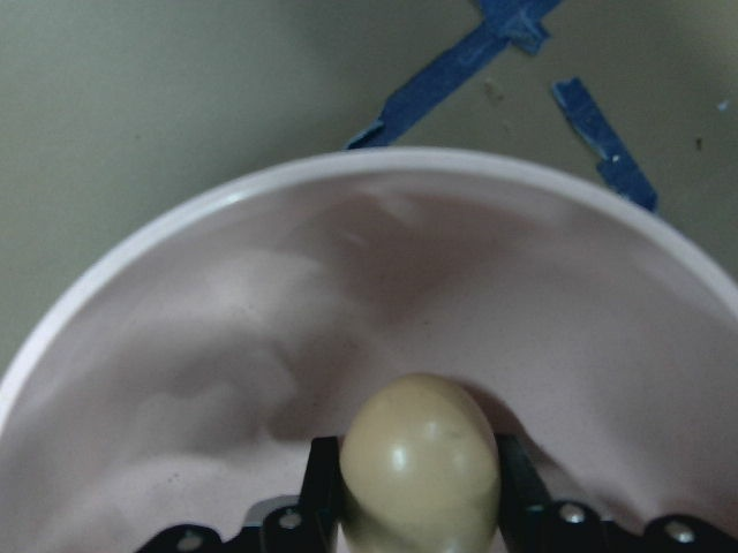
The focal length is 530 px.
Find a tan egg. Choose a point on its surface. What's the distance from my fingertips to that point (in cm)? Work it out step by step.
Where the fingertips would meet: at (413, 470), depth ≈ 16.0 cm
Tan egg: at (422, 467), depth ≈ 12.5 cm
Ahead = object depth - fingertip depth = 12.5 - 16.0 = -3.5 cm
Right of the fingertips ≈ -0.1 cm
Down from the fingertips ≈ -1.3 cm
Total distance = √(ahead² + right² + down²) = √((-3.5)² + (-0.1)² + (-1.3)²) = 3.7 cm
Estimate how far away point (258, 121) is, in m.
0.14
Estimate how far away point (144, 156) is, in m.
0.14
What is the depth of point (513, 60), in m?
0.14
